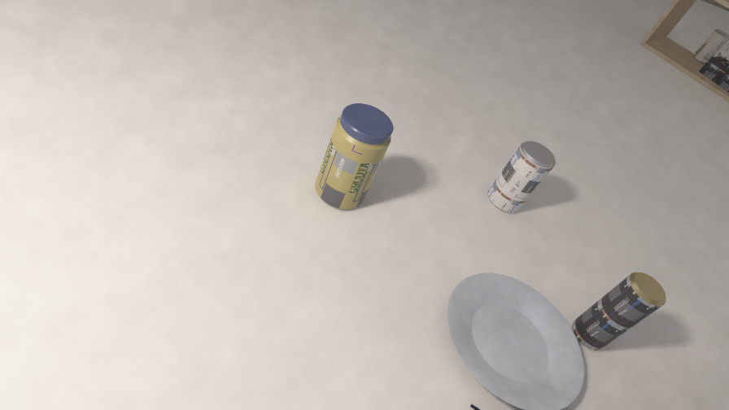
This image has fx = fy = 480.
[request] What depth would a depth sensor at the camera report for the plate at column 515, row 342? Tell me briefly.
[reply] The plate at column 515, row 342 sits about 26.1 inches away.
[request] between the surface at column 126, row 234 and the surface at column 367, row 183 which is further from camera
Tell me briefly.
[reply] The surface at column 367, row 183 is more distant.
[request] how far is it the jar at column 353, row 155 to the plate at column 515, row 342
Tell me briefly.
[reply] The distance is about 13.5 inches.
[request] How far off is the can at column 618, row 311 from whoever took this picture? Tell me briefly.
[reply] 25.3 inches from the camera.
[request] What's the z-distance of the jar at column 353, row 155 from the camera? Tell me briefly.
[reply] 25.8 inches or so.
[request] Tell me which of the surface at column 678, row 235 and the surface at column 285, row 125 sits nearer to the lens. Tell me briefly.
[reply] Closer: the surface at column 285, row 125
